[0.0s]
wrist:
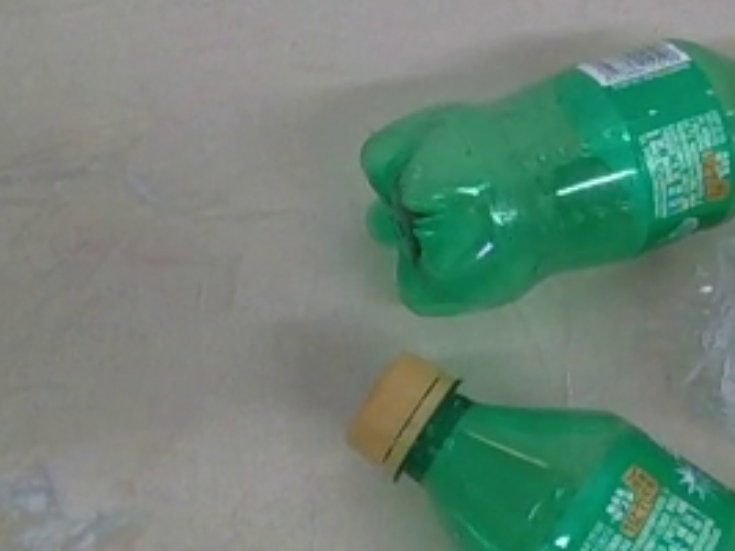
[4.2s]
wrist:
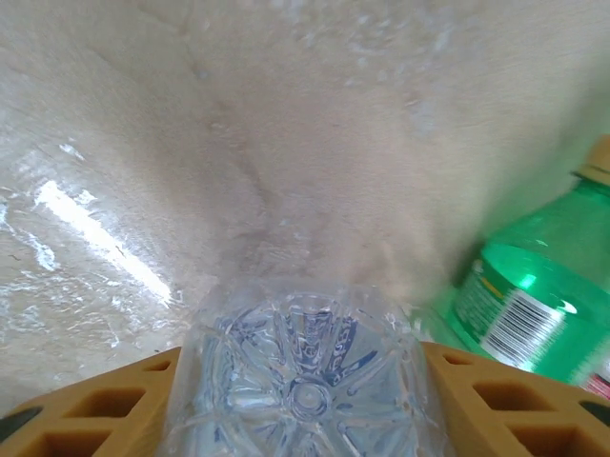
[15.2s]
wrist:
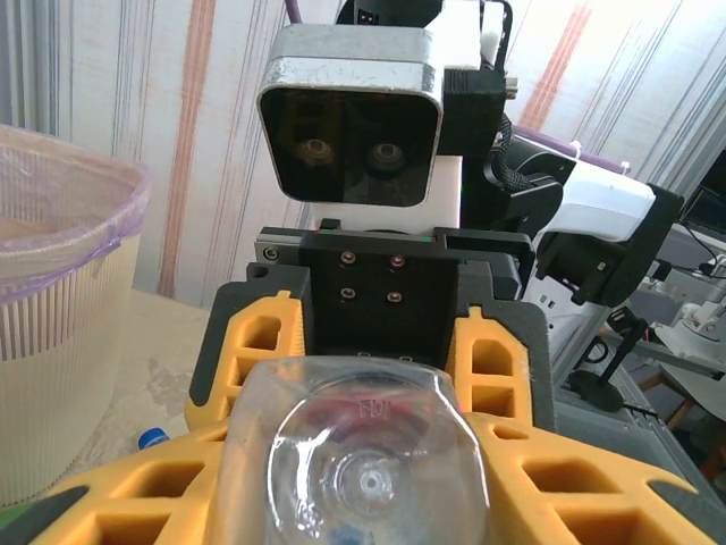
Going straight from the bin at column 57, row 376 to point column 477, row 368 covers 40.1 cm.
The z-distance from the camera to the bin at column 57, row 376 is 38.4 cm.
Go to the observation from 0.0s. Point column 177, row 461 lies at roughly 31.2 cm from the camera.
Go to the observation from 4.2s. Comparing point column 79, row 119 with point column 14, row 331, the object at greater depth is point column 14, row 331.
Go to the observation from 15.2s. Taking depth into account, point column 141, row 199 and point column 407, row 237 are 35.5 cm apart.
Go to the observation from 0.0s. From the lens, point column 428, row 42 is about 37.9 cm away.
